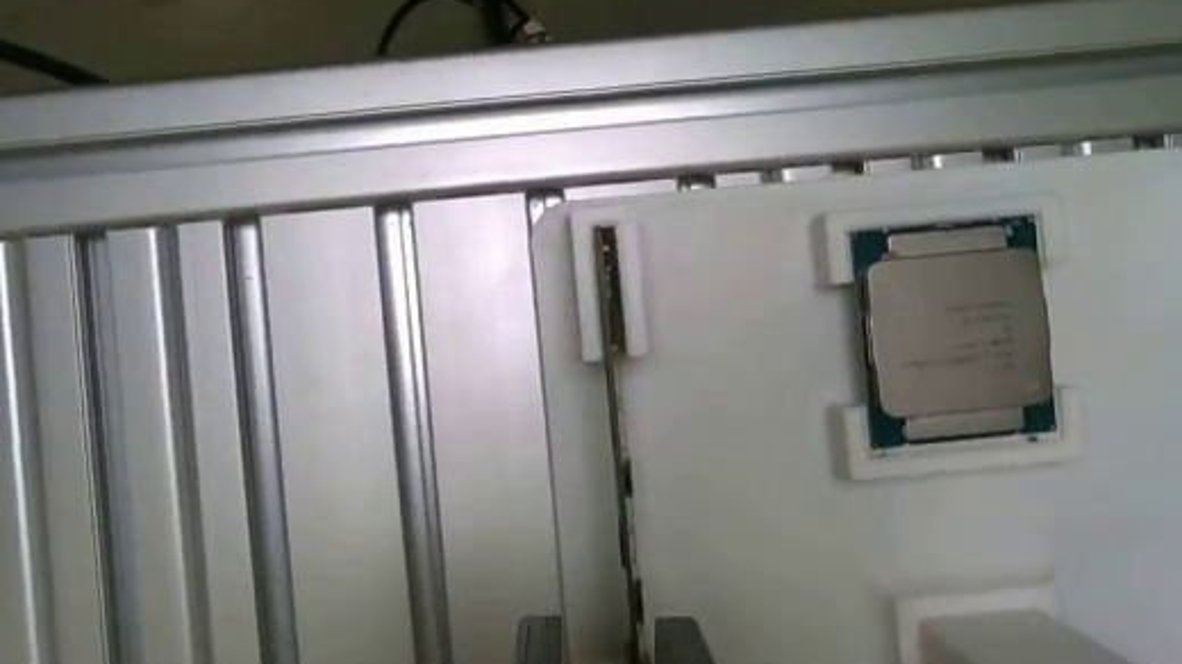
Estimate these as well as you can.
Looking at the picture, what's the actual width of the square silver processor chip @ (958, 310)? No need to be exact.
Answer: 4 centimeters
